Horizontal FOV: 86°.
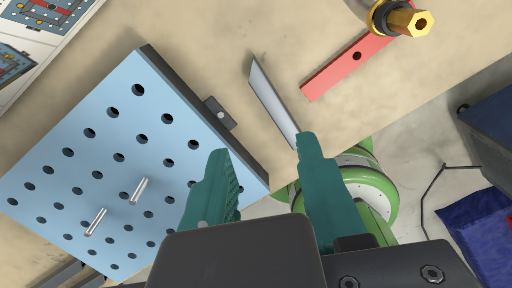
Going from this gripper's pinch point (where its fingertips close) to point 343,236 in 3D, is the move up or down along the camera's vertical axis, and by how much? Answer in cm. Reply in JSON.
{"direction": "down", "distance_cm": 1.8}

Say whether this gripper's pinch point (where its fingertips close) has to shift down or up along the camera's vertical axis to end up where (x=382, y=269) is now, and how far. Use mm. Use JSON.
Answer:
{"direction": "down", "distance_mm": 19}

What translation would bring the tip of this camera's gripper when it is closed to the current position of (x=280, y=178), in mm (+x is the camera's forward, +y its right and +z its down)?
(318, 37, 50)

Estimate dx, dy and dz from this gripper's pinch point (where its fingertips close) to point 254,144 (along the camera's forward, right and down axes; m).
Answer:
(0.285, -0.008, -0.009)

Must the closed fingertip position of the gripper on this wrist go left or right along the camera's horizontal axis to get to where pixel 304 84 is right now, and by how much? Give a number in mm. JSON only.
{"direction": "right", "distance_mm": 63}

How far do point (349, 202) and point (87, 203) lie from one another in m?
0.462

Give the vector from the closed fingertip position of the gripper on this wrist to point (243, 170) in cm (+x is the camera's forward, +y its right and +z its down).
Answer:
(24.9, -2.4, 3.0)

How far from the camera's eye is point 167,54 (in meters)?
0.374

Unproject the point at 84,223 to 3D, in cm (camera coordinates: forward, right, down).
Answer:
(46.9, -29.2, 13.5)

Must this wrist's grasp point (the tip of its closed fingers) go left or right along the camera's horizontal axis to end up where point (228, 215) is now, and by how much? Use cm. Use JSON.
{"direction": "left", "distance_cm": 1.8}

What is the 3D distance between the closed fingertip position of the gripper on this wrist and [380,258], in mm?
97

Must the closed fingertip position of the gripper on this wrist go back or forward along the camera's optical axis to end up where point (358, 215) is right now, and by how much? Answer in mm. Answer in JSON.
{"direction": "back", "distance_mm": 67}

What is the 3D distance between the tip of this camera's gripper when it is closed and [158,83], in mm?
240

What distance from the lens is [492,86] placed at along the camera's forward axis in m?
1.279

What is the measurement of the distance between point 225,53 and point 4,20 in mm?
239

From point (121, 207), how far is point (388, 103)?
1.461 feet

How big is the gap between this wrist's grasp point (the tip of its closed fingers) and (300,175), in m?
0.042

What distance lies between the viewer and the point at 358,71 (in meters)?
0.385

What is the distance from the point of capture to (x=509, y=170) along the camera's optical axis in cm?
108.4

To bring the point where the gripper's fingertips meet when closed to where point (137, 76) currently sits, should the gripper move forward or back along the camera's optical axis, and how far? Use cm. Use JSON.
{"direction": "forward", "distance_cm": 18.1}
